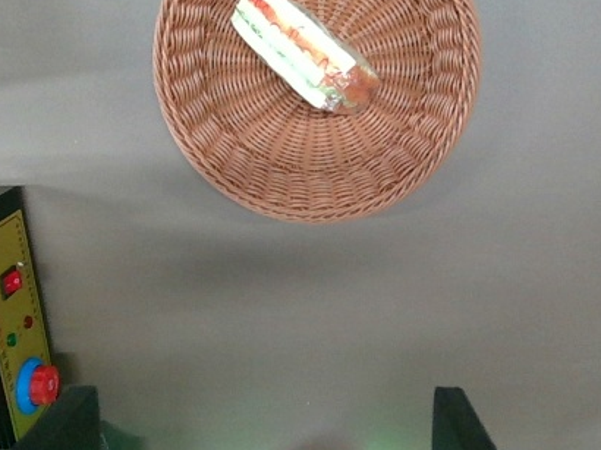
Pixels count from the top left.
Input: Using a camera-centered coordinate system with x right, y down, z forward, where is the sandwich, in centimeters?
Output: (-0.7, -13.5, 45.7)
